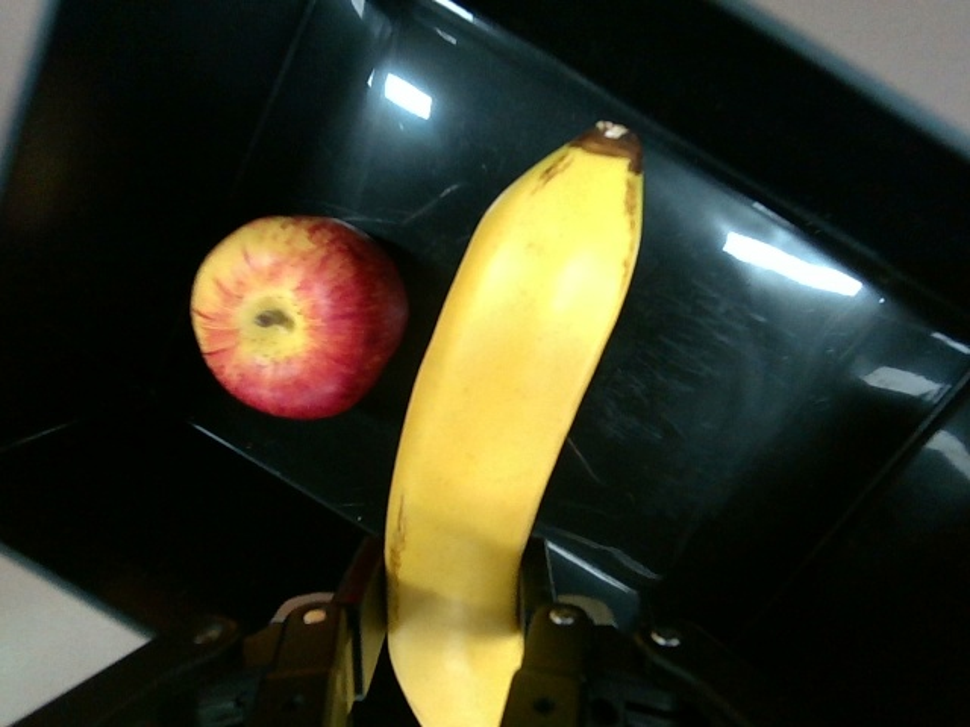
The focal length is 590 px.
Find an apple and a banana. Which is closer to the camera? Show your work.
Apple: at (297, 296), depth ~ 19.0 cm
Banana: at (540, 283), depth ~ 10.7 cm
Depths: 10.7 < 19.0
Answer: banana
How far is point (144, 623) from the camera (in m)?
0.186
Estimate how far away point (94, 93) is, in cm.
16.8
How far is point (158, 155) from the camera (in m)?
0.204
